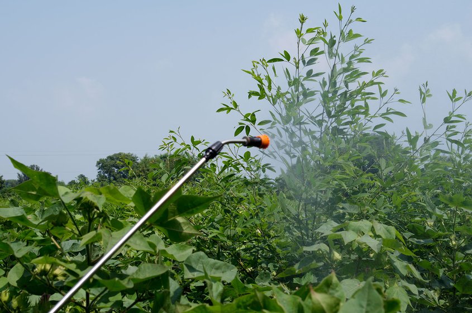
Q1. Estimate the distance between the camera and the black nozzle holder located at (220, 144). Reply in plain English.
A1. Somewhere near 1.60 m.

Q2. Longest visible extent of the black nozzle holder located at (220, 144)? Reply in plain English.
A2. It comes to about 0.14 m.

